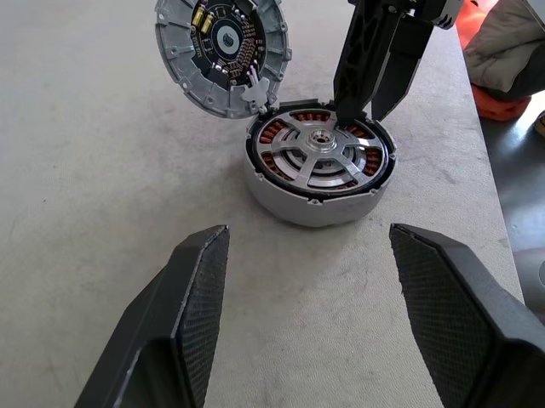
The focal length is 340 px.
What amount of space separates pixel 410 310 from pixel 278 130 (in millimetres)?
146

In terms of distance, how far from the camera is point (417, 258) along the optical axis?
0.086 meters

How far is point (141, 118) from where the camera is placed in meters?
0.220

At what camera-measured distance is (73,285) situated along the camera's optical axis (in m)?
0.148

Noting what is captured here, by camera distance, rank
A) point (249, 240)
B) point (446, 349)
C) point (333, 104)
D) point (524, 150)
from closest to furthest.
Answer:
point (446, 349) < point (249, 240) < point (333, 104) < point (524, 150)

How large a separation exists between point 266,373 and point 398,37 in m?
0.195

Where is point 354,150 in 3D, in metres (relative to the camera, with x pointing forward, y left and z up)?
(0.208, -0.050, 0.034)

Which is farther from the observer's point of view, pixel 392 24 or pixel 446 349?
pixel 392 24

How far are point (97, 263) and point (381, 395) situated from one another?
13.7cm

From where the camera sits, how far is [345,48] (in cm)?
19.7

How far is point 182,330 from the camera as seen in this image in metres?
0.061

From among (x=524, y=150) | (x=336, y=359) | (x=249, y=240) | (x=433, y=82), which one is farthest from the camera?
(x=524, y=150)

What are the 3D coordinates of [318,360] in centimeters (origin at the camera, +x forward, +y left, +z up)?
(14.5, -1.9, -6.7)

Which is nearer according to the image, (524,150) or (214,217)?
(214,217)

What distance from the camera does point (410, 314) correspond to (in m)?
0.094

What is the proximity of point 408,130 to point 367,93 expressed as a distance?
0.081 meters

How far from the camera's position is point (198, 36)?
0.168 meters

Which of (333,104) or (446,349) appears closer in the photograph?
(446,349)

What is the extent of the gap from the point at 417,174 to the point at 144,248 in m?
0.177

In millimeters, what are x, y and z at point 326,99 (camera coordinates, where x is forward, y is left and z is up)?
(267, -42, 86)

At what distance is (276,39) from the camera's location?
0.190 m

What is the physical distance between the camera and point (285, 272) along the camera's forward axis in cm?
17.3

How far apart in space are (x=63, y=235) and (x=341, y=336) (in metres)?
0.142
